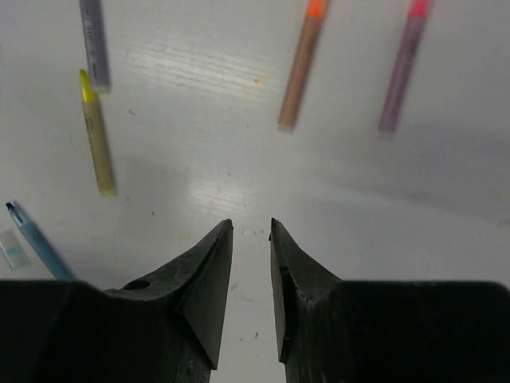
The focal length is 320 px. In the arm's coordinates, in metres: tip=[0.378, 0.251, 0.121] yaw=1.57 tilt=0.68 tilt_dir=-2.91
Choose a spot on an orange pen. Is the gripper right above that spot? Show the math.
Orange pen: at (305, 56)
Spot straight below the gripper: (281, 185)
Error right in the image: about 0.017 m
Error up in the image: about 0.096 m
Image right, in the arm's axes = (cos(yaw), sin(yaw)) = (cos(1.57), sin(1.57)) = (0.001, 1.000)
Image up, in the arm's axes = (-sin(yaw), cos(yaw)) = (-1.000, 0.001)
Move = error right * image right + error up * image up = 0.017 * (0.001, 1.000) + 0.096 * (-1.000, 0.001) = (-0.096, 0.017) m
Goal = tip + move = (0.378, 0.251) + (-0.096, 0.017) = (0.282, 0.268) m
Length of the move = sqrt((-0.096)^2 + 0.017^2) = 0.097 m
Lined up (within 0.02 m)? 0.097 >= 0.02, so no
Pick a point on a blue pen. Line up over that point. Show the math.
Blue pen: at (27, 227)
Spot straight below the gripper: (281, 185)
Error right in the image: about -0.243 m
Error up in the image: about -0.048 m
Image right, in the arm's axes = (cos(yaw), sin(yaw)) = (cos(1.57), sin(1.57)) = (0.001, 1.000)
Image up, in the arm's axes = (-sin(yaw), cos(yaw)) = (-1.000, 0.001)
Move = error right * image right + error up * image up = -0.243 * (0.001, 1.000) + (-0.048) * (-1.000, 0.001) = (0.048, -0.243) m
Goal = tip + move = (0.378, 0.251) + (0.048, -0.243) = (0.426, 0.008) m
Length of the move = sqrt(0.048^2 + (-0.243)^2) = 0.248 m
Already lined up (within 0.02 m)? 0.248 >= 0.02, so no
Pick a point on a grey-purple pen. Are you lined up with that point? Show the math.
Grey-purple pen: at (418, 12)
Spot straight below the gripper: (281, 185)
Error right in the image: about 0.090 m
Error up in the image: about 0.120 m
Image right, in the arm's axes = (cos(yaw), sin(yaw)) = (cos(1.57), sin(1.57)) = (0.001, 1.000)
Image up, in the arm's axes = (-sin(yaw), cos(yaw)) = (-1.000, 0.001)
Move = error right * image right + error up * image up = 0.090 * (0.001, 1.000) + 0.120 * (-1.000, 0.001) = (-0.120, 0.090) m
Goal = tip + move = (0.378, 0.251) + (-0.120, 0.090) = (0.258, 0.341) m
Length of the move = sqrt((-0.120)^2 + 0.090^2) = 0.150 m
Lined up (within 0.02 m)? 0.150 >= 0.02, so no
